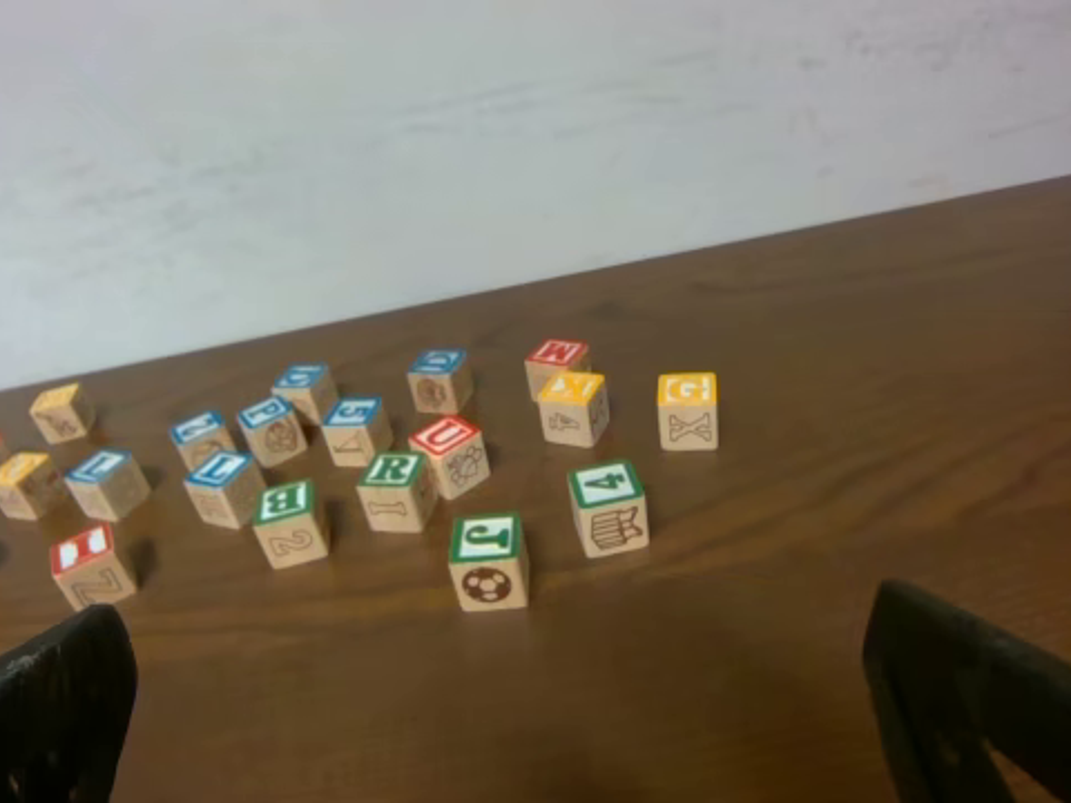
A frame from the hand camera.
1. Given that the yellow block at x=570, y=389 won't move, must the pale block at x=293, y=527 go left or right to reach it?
right
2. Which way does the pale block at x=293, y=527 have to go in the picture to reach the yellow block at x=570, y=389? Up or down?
up
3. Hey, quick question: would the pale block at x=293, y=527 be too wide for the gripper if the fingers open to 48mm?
no
